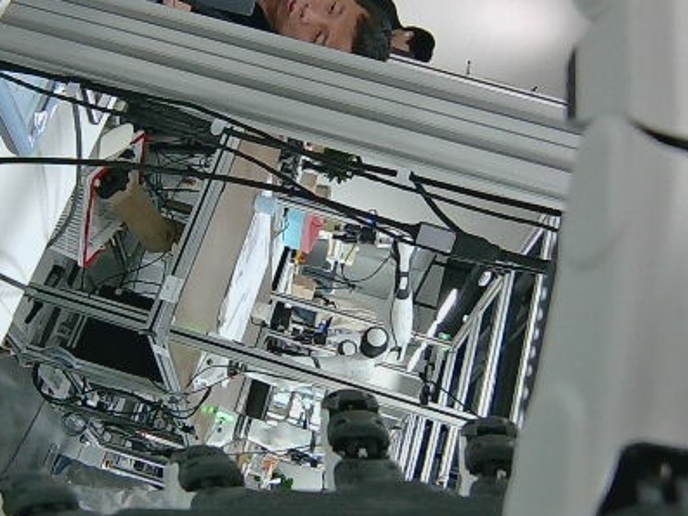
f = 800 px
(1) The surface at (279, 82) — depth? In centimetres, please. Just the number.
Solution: 52.6
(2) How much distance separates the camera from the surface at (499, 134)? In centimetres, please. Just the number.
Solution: 52.3
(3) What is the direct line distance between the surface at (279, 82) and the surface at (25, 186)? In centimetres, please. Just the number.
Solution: 67.8
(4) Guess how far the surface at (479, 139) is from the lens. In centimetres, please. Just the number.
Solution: 52.3
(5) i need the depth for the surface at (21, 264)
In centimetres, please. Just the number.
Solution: 113.8
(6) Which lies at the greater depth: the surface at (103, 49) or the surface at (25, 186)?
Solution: surface at (25, 186)
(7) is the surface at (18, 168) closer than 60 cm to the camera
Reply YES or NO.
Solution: NO
